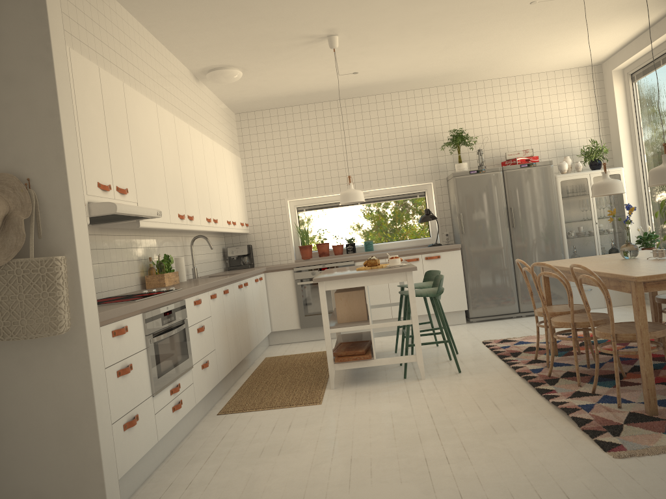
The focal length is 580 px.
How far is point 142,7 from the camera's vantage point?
4.01 metres

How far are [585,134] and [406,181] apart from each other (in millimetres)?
2255

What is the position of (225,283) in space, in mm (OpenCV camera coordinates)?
(-922, 329, 4939)

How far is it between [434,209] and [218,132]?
2838mm

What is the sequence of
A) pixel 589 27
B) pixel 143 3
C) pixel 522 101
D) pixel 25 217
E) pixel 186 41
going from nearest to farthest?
pixel 25 217, pixel 143 3, pixel 186 41, pixel 589 27, pixel 522 101

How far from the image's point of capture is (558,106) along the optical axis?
23.3ft

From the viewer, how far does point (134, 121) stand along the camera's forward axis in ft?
12.8

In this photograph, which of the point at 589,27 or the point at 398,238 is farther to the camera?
the point at 398,238

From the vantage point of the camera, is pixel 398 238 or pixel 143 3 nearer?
pixel 143 3

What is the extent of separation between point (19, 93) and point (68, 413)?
1328 mm

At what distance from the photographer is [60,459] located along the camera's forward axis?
93.3 inches

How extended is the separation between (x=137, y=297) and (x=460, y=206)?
431 cm

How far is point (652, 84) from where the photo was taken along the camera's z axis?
6.27 metres

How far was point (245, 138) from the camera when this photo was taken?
732 centimetres

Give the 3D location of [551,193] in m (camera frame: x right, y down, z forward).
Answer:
(2.51, -0.60, 6.60)

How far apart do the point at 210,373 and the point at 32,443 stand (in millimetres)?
1824

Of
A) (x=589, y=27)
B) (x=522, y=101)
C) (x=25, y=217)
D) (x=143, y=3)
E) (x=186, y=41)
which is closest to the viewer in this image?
(x=25, y=217)

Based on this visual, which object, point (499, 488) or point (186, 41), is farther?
point (186, 41)

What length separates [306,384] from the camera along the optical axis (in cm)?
463

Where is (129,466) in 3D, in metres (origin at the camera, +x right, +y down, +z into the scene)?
(-0.96, 1.04, 2.71)

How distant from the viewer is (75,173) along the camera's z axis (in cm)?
243

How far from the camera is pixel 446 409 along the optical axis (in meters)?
3.59

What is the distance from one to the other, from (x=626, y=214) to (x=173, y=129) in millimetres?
5065
